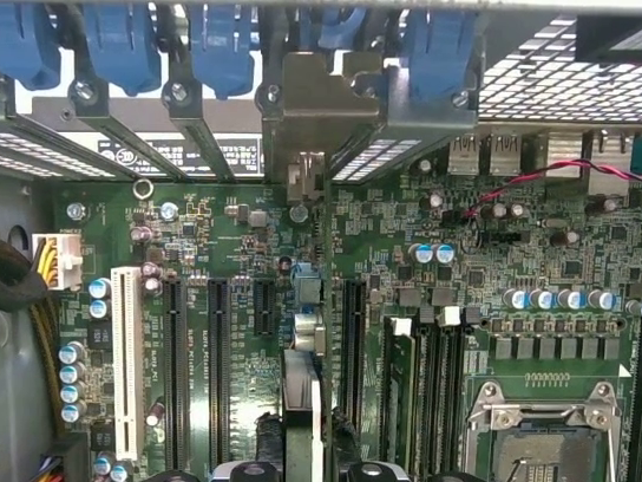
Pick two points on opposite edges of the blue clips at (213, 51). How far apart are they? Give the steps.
Real span ≈ 1.1 cm
Endpoints: (190, 53), (249, 49)
Span in pixels = √((249 − 190)² + (53 − 49)²) = 59 px
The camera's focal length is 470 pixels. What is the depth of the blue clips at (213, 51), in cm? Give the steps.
Distance from the camera = focal length × real span / span in pixels = 470 × 1.1 / 59 = 8.8 cm
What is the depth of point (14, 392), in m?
0.190
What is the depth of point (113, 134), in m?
0.119
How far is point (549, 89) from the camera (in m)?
0.138
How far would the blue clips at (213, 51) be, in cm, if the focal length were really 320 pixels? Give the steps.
Distance from the camera = focal length × real span / span in pixels = 320 × 1.1 / 59 = 6.0 cm
